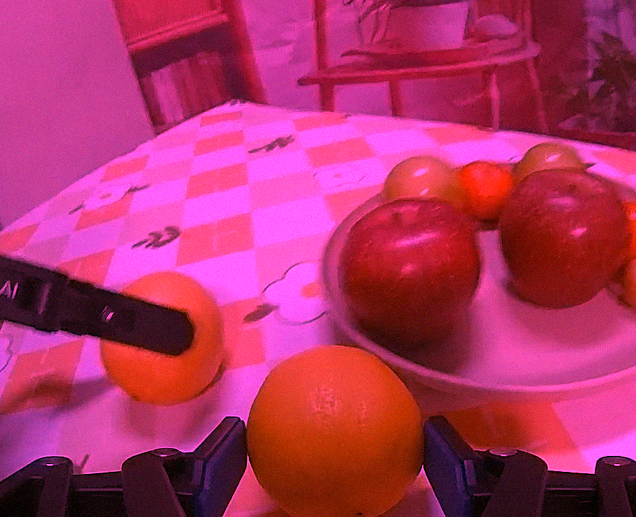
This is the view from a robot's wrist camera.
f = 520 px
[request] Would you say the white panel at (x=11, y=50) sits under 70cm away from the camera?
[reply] no
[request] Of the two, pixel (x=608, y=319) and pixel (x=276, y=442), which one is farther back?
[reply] pixel (x=608, y=319)
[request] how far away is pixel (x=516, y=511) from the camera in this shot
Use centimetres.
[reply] 7.1cm
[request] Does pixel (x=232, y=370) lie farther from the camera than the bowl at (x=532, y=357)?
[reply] yes
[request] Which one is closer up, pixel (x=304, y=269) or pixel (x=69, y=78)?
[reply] pixel (x=304, y=269)
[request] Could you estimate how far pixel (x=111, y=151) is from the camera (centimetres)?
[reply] 121.7cm
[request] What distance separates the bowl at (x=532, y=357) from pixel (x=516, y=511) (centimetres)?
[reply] 15.0cm
